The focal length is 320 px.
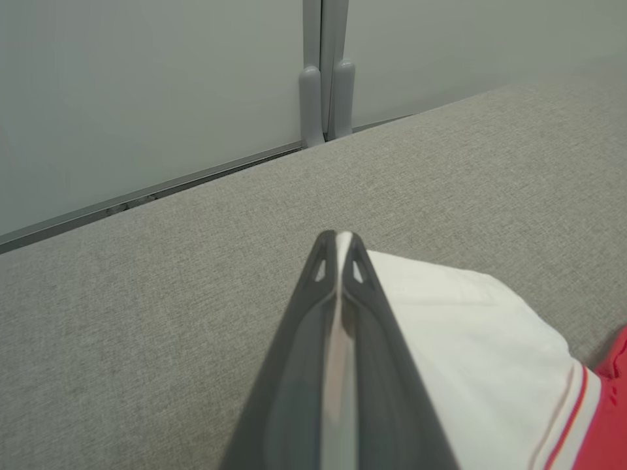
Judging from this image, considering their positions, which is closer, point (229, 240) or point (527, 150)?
point (229, 240)

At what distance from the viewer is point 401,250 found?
20.7 cm

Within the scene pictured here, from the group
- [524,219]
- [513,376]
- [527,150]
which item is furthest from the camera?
[527,150]

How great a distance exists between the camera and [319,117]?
606mm

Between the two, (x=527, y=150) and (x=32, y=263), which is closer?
(x=32, y=263)

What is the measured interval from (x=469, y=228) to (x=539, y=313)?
6.6 centimetres

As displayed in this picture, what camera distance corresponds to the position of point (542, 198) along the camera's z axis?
232mm

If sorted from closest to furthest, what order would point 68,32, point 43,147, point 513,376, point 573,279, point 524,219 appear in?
point 513,376 → point 573,279 → point 524,219 → point 68,32 → point 43,147

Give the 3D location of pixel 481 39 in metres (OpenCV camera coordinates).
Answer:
(0.337, -0.393, 0.603)

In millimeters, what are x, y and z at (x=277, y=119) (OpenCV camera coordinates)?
(-66, -216, 590)

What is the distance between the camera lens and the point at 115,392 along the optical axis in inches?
6.40

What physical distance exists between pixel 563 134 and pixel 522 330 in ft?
0.723

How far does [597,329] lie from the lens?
177 mm

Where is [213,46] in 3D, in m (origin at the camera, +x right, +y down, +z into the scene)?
(-0.140, -0.265, 0.441)

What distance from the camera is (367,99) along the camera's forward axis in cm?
63.2

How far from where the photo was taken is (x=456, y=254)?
20.5 centimetres

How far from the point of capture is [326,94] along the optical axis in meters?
0.586

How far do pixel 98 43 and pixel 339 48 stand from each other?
34.4cm

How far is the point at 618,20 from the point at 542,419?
102.7 cm

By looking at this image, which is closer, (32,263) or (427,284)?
(427,284)

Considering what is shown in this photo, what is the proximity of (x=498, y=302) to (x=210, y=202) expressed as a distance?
8.07 inches

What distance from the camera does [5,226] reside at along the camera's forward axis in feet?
1.722

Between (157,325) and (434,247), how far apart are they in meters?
0.174
